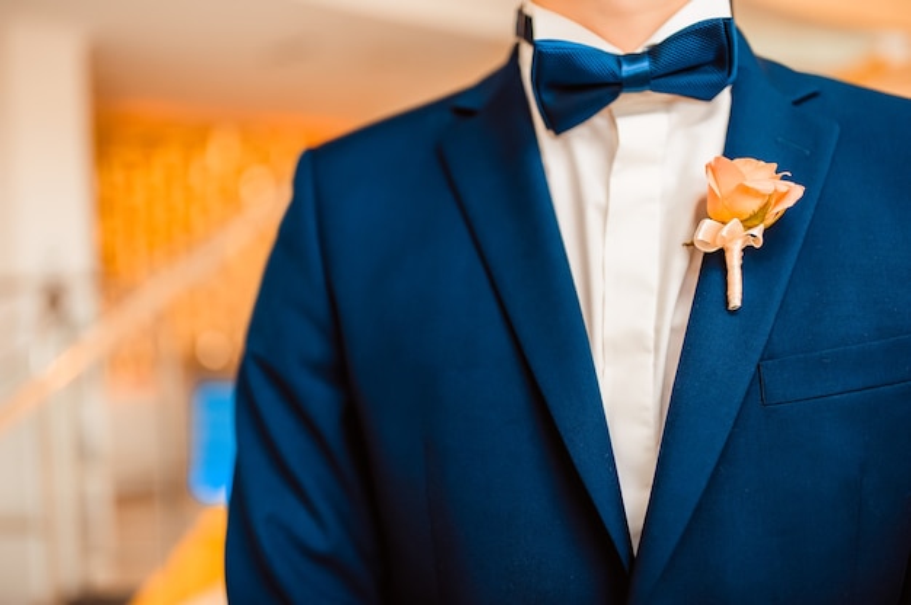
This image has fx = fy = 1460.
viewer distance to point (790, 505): 814 mm.
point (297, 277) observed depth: 919 mm.
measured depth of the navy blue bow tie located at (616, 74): 848 mm.
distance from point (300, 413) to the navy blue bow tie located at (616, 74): 281 mm.
